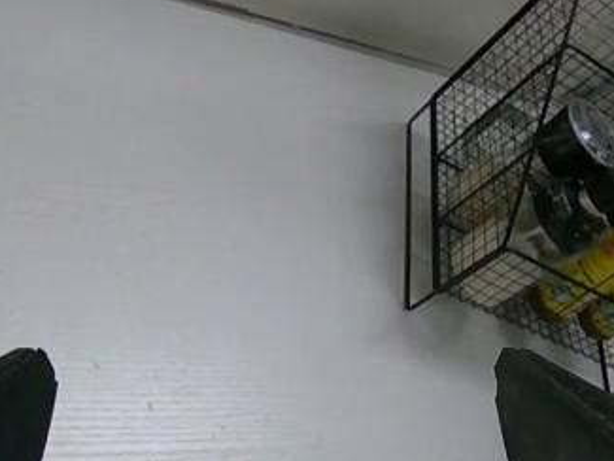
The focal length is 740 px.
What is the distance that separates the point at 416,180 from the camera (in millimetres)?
709

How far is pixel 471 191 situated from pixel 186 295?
26.0 cm

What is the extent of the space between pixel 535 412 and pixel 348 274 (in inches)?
18.64

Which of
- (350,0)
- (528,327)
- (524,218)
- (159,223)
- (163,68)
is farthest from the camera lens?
(350,0)

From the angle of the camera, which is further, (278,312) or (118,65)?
(118,65)

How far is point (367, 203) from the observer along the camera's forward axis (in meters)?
0.655

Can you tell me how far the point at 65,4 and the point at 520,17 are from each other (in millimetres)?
375

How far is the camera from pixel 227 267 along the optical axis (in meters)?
0.536

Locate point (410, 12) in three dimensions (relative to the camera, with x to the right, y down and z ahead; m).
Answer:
(0.107, -0.223, 0.776)

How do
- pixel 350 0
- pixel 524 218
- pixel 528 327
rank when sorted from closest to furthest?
pixel 524 218 < pixel 528 327 < pixel 350 0

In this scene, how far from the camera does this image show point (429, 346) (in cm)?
60.6

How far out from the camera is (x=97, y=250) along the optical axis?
48.3 centimetres

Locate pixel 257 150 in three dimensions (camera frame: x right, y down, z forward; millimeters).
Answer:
(-40, -65, 613)

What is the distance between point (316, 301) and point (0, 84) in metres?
0.271

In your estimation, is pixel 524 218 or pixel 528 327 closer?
pixel 524 218

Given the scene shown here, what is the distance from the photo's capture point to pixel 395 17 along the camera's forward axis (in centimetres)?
77.8

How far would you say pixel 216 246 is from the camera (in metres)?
0.538

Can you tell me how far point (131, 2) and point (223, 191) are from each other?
183 mm

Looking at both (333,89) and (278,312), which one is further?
(333,89)

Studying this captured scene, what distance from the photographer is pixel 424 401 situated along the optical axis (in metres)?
0.573

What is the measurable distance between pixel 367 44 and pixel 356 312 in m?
0.350

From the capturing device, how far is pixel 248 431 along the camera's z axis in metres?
0.476

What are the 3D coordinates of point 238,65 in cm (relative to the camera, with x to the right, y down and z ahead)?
(-5.9, -14.3, 65.4)
